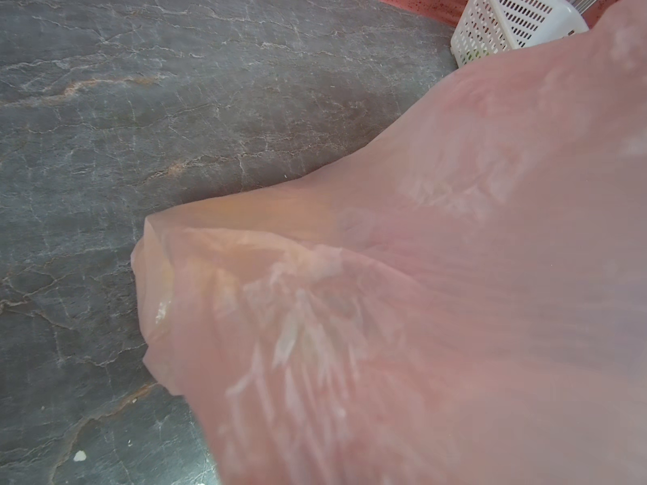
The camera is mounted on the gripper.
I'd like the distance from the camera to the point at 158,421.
Maybe 19.4 cm.
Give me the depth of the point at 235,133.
The camera is 29.4 cm from the point at 235,133.
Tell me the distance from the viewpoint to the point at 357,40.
It's roughly 43.0 cm from the lens.
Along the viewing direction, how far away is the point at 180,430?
19.7 cm or so.
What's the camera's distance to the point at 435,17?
Roughly 54.9 cm from the viewpoint.
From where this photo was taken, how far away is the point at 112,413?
It's roughly 18.6 cm from the lens.
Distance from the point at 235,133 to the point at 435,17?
Just about 51.2 cm.
